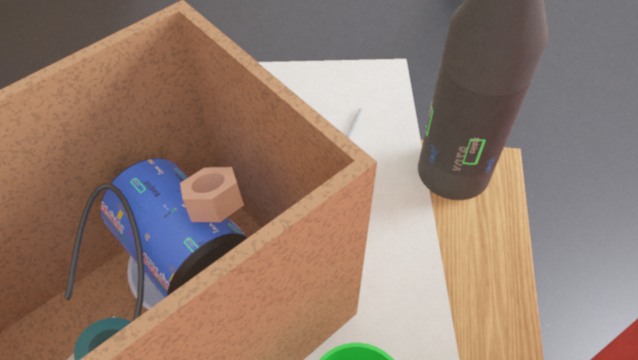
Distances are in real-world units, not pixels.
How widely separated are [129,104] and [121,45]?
0.174 feet

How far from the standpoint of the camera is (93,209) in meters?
0.480

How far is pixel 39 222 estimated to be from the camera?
0.447m

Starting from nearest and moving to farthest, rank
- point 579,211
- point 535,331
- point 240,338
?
point 240,338, point 535,331, point 579,211

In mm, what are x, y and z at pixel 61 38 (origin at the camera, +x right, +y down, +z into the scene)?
(-815, -448, 1826)

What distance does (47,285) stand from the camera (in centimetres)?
50.0

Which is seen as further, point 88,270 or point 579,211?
point 579,211

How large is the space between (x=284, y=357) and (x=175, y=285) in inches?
4.16

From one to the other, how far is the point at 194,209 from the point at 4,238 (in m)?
0.155

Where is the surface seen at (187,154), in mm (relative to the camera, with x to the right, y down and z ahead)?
(-119, -23, 519)

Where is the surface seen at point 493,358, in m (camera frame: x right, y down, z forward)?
(0.148, 0.151, 0.487)

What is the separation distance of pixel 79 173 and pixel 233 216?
164 mm

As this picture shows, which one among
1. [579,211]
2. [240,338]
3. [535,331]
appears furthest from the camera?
[579,211]

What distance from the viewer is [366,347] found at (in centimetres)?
39.6

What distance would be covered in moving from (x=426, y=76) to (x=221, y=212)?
142.3 centimetres

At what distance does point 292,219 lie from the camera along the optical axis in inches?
12.16

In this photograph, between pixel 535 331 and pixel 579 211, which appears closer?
pixel 535 331

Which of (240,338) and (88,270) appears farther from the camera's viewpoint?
(88,270)

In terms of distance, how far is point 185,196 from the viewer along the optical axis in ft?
1.307

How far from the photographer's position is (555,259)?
4.474 feet

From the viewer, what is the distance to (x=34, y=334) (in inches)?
19.52

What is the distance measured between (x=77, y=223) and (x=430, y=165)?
325 mm

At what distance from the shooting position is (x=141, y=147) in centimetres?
47.3
